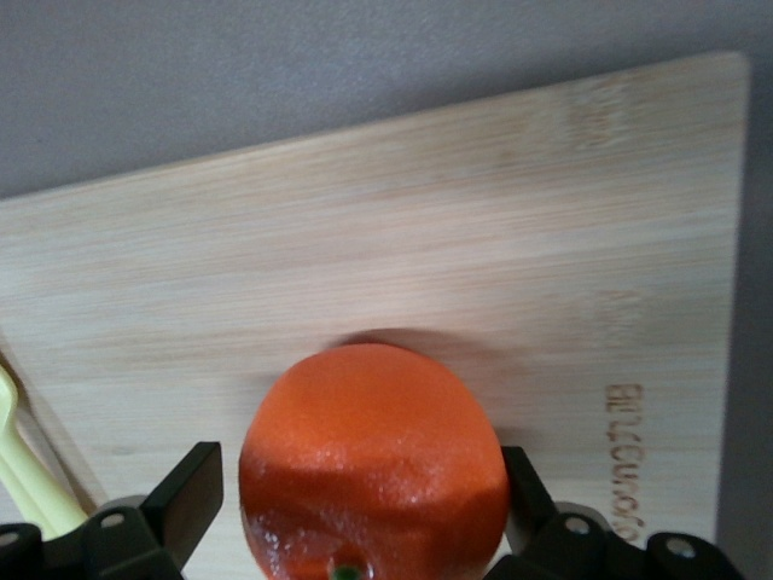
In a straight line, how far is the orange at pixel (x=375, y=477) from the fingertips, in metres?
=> 0.060 m
